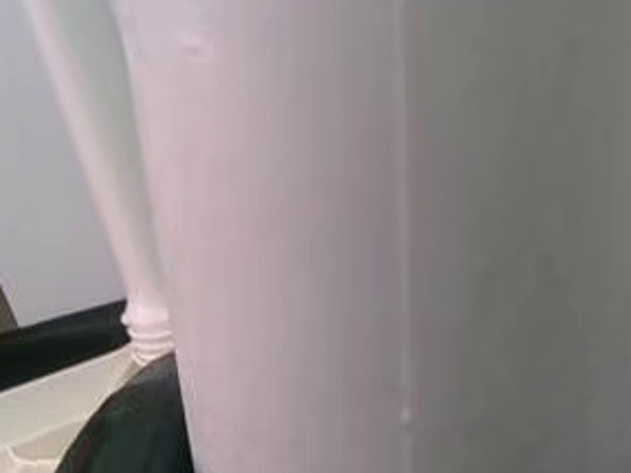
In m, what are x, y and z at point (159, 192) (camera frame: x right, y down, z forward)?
(-0.011, -0.003, 0.062)

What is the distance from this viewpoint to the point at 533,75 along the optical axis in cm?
5.3

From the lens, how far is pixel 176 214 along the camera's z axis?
0.197ft

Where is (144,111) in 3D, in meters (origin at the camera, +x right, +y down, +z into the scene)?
(-0.012, -0.009, 0.062)

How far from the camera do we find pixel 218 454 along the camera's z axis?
0.062 m

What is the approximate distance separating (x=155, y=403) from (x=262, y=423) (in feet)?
0.054

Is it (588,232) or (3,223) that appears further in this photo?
(3,223)

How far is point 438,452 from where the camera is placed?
5.6cm

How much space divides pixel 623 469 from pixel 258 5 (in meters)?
0.041

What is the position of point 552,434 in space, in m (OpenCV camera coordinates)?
(0.016, 0.013, 0.057)

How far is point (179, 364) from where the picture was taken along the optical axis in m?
0.065

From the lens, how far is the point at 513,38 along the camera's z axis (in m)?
0.052

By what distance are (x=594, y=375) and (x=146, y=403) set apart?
0.035 meters

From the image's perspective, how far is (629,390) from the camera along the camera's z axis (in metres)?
0.061

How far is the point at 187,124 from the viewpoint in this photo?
0.058 metres

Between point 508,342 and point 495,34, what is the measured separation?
1.8cm

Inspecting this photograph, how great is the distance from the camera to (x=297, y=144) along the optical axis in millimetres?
54

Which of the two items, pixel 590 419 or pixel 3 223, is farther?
pixel 3 223
